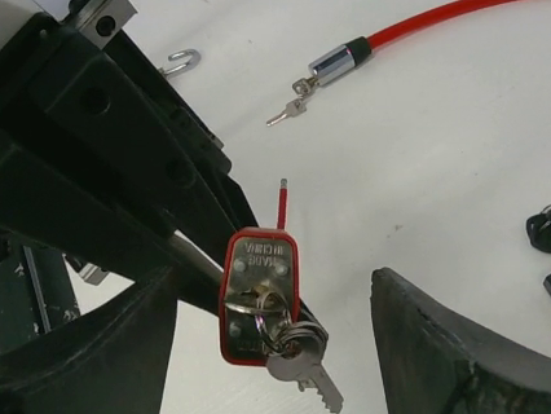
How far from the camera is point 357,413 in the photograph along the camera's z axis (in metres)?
0.330

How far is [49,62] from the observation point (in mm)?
129

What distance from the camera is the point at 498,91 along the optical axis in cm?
43.1

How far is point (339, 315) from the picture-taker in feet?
1.219

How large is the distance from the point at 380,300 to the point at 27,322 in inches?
16.93

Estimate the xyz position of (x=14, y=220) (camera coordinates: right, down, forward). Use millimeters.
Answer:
(-68, 4, 131)

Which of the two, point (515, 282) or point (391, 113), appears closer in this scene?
point (515, 282)

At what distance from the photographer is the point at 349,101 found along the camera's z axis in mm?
481

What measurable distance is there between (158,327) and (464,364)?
7.4 centimetres

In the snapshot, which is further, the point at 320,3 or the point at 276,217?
the point at 320,3

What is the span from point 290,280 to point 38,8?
9.8 cm

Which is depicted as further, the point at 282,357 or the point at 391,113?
the point at 391,113

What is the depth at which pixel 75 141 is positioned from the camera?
0.142 metres

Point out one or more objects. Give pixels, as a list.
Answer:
- red cable [466,8]

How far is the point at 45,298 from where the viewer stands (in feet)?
1.594

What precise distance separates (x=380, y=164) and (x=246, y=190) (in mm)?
123

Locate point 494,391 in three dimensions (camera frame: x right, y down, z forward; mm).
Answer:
(28, 24, 64)

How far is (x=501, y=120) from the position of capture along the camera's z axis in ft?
1.357
